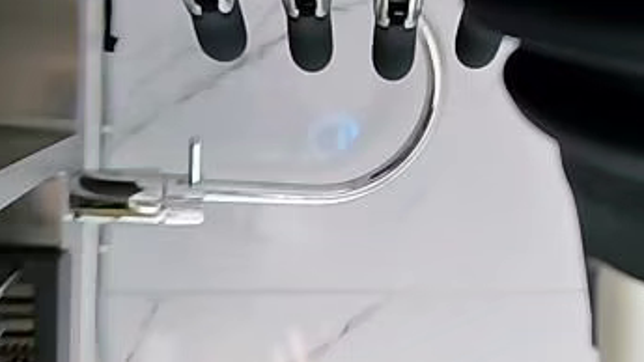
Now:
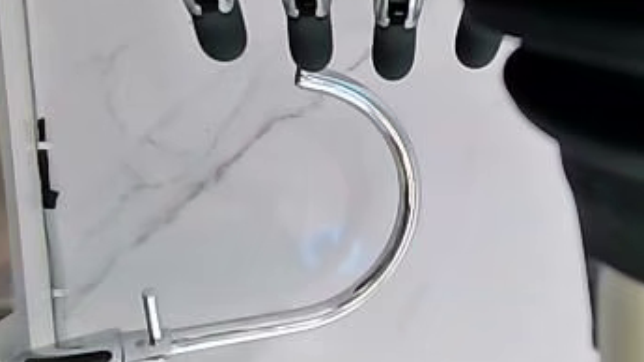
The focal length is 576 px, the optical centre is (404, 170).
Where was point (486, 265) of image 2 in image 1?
[487, 183]
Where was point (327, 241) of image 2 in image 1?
[349, 132]
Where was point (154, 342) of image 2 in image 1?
[191, 184]
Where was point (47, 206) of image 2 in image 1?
[107, 49]
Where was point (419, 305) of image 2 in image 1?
[420, 205]
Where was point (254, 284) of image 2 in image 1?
[278, 156]
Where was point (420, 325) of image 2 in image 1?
[418, 223]
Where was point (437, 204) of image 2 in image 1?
[455, 118]
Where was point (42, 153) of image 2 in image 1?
out of view
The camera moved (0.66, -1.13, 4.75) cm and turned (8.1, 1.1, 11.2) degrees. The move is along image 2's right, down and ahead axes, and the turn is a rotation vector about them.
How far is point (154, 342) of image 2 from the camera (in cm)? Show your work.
Match in image 1: (191, 184)
Lens distortion: small
Without the rotation = (191, 184) rotated by (-8.1, -1.1, -11.2) degrees = (189, 310)
Parallax in x = 189 - 154 = 35 px
Pixels from centre = 189 - 404 = -215 px
Depth = (focal length * move right - pixels from centre * move ahead) / parallax = (576 * 0.66 - (-215) * 4.75) / 35 = (380.16 - (-1021.25)) / 35 = 1401.41 / 35 = 40.0 cm
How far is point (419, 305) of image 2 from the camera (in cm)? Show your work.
Match in image 1: (420, 205)
Lens distortion: small
Without the rotation = (420, 205) rotated by (-8.1, -1.1, -11.2) degrees = (424, 285)
Parallax in y = 285 - 305 = -20 px
Pixels from centre = 285 - 170 = 115 px
Depth = (focal length * move down - pixels from centre * move ahead) / parallax = (576 * (-1.13) - 115 * 4.75) / (-20) = (-650.88 - 546.25) / (-20) = -1197.13 / (-20) = 59.9 cm
